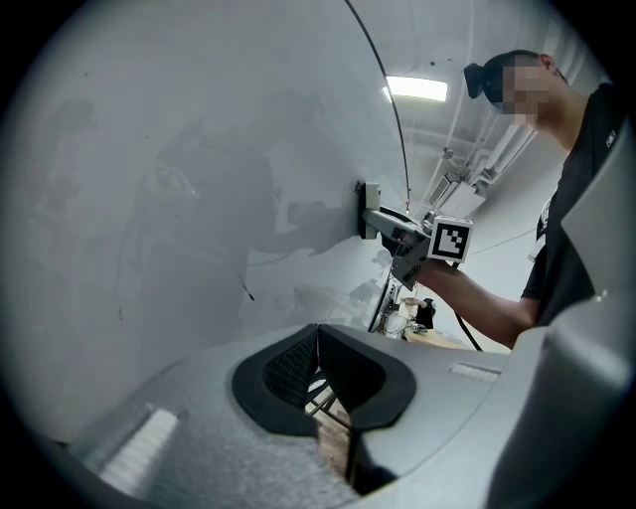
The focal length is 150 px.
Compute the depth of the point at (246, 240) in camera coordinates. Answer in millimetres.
Roughly 128 mm from the viewpoint.
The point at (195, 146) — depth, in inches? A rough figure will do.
Depth: 3 in.
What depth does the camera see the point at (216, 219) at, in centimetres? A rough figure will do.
10 cm or so.
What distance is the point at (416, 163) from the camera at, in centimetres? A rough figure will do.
219 cm or so.
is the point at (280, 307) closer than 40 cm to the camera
Yes.
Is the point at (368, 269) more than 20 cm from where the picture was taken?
Yes.
